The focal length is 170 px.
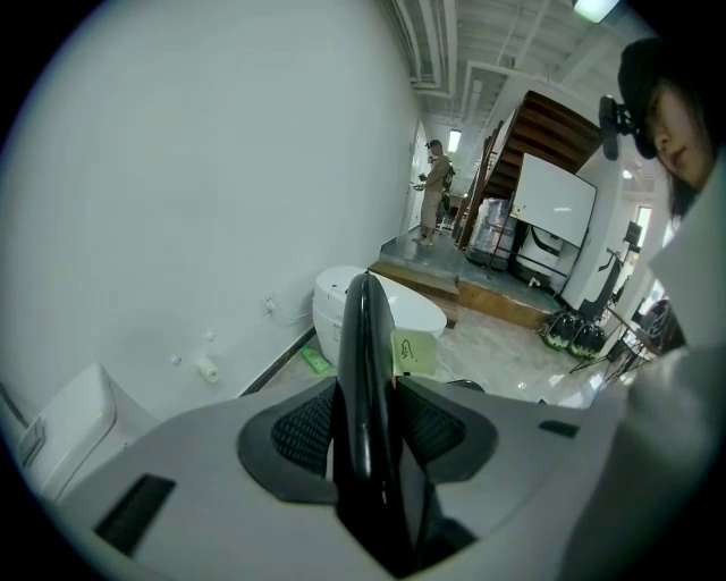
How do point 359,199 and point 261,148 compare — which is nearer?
point 261,148

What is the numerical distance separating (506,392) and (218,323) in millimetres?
1701

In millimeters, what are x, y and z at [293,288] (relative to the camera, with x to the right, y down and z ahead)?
(-384, -18, 861)

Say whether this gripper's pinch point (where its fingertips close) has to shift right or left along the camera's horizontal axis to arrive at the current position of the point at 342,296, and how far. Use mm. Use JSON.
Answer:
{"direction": "left", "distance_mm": 111}

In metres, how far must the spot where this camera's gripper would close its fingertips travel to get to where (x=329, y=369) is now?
0.980

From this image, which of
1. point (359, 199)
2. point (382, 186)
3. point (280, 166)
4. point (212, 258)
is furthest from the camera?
point (382, 186)

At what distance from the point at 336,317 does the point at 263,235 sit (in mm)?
455

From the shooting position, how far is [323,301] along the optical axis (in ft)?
2.527

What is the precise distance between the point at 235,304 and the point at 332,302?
395 millimetres

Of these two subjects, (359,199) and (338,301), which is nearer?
(338,301)

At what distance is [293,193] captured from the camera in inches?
25.70

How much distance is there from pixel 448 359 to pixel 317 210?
132.7 cm

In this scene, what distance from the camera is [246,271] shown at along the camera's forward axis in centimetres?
57.2

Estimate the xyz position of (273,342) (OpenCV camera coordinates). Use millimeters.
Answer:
(-486, 264, 821)

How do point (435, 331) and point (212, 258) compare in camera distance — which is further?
point (435, 331)

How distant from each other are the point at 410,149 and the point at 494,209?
1574 mm

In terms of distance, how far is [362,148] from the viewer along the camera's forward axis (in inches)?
39.39

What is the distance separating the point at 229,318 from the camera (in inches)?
21.44

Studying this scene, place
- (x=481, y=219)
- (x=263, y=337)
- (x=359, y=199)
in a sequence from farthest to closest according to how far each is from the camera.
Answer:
(x=481, y=219)
(x=359, y=199)
(x=263, y=337)

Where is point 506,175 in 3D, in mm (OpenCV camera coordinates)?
(2411, -2015, 2105)

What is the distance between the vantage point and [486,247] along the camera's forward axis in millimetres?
2360

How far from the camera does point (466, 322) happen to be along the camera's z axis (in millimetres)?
1601

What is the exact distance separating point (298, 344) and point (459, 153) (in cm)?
554.4

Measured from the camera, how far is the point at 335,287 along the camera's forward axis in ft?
2.493

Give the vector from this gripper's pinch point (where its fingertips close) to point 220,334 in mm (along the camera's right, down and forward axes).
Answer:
(-550, 103, 407)

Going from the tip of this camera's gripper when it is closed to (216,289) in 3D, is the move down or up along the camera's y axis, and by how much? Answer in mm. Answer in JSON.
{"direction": "up", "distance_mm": 61}

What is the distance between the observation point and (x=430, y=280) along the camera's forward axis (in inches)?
74.02
